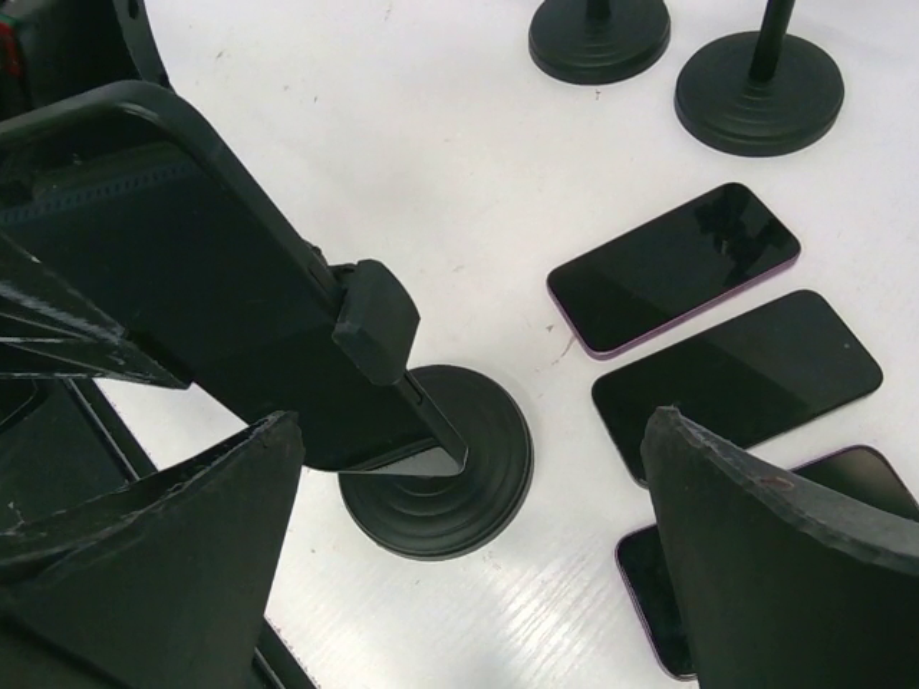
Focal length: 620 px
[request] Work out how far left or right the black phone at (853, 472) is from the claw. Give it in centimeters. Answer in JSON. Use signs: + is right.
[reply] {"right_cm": 19}
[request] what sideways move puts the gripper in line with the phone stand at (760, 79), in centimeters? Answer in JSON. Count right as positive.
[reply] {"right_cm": 20}
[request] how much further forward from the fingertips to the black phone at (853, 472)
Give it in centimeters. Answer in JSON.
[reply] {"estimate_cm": 7}
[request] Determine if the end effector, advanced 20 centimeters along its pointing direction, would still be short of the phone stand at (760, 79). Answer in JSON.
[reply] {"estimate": true}
